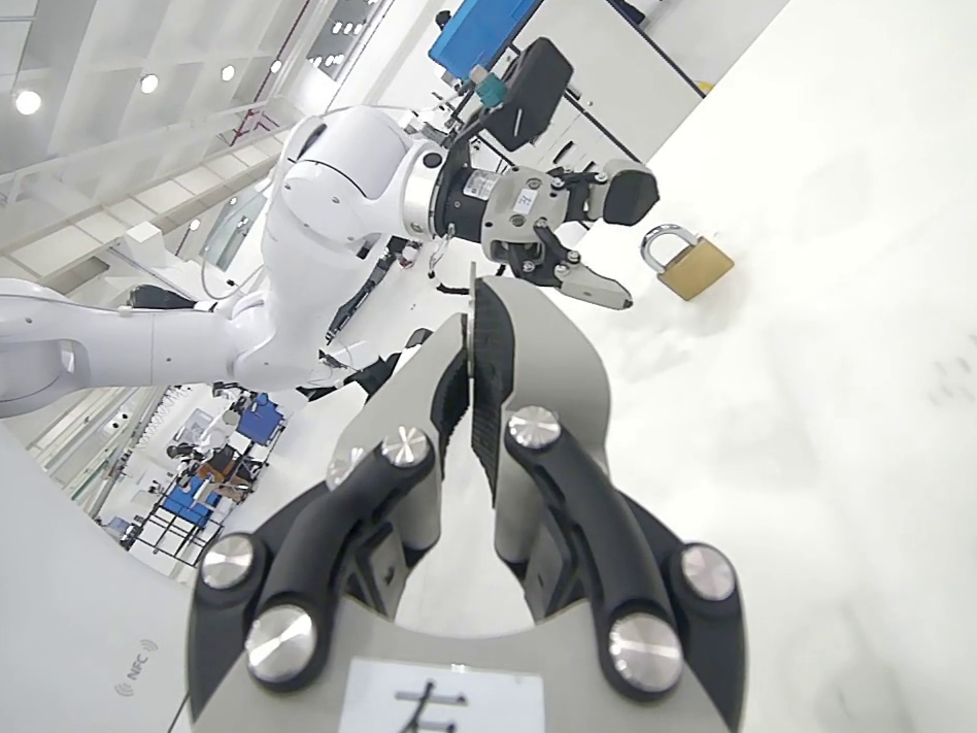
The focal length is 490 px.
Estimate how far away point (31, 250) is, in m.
4.601
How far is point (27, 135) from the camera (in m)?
3.963
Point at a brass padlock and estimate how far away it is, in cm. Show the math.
Location: (701, 262)
Opposite edges: (663, 283), (701, 236)
Size in pixels = √((701 − 663)² + (283 − 236)²) = 60 px
Physical size ≈ 4.3 cm
Depth = focal length × physical size ÷ size in pixels = 490 × 4.3 ÷ 60 = 35.1 cm
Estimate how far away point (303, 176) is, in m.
0.386
